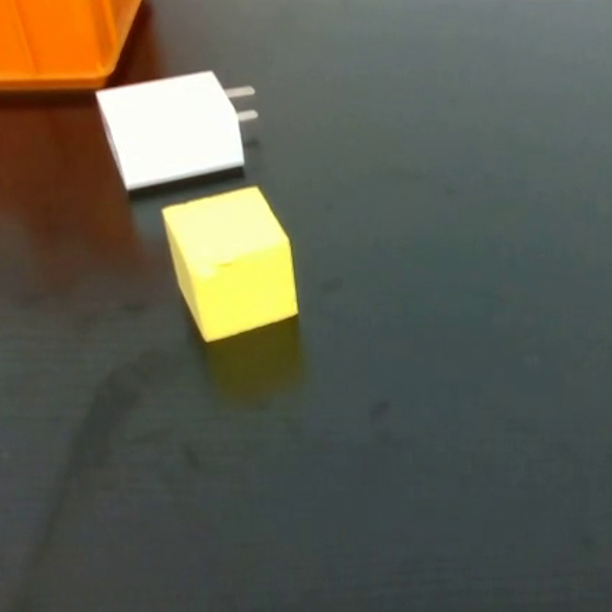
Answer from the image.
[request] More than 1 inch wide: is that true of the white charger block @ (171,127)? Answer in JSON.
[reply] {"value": true}
